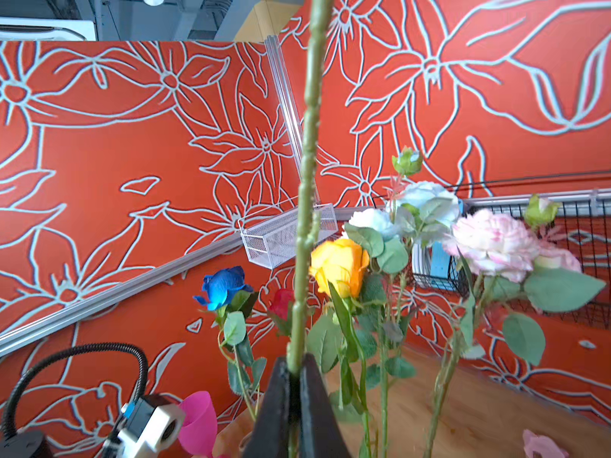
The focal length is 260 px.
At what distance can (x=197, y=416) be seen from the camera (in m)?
0.566

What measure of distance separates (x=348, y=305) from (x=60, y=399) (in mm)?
670

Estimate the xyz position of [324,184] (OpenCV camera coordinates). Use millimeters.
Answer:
(61, -141, 854)

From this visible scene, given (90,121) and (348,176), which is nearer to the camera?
(90,121)

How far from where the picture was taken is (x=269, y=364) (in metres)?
0.824

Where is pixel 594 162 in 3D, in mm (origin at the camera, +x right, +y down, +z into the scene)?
(423, -92, 391)

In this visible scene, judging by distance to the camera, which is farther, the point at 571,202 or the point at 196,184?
the point at 196,184

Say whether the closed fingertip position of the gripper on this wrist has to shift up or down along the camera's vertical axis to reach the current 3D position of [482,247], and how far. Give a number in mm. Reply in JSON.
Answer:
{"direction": "up", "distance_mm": 32}

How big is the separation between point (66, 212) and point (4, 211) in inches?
3.59

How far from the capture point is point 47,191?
505 mm

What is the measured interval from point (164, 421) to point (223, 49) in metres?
0.820

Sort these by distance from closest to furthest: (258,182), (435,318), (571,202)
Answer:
(571,202), (435,318), (258,182)

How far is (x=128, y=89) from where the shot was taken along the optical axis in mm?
583

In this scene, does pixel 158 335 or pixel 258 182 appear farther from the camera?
pixel 258 182

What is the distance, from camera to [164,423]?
0.841 feet

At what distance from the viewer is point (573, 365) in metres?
0.507

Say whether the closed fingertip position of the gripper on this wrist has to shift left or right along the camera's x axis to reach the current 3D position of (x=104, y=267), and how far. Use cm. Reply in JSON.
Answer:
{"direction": "left", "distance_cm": 45.2}

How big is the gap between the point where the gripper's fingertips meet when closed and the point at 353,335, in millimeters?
177

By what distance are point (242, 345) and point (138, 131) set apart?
1.861 ft

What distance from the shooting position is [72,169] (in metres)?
0.527

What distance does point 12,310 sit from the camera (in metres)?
0.480

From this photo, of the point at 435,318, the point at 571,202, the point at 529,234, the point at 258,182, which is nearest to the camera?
the point at 529,234

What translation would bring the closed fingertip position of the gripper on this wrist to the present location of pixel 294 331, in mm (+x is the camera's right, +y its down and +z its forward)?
(1, -12, 0)

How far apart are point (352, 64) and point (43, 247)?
78.2 centimetres

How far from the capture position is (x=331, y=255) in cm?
27.2

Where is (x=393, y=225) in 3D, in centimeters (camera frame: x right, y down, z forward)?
(9.5, -0.4, 28.1)

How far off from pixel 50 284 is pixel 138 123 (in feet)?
1.242
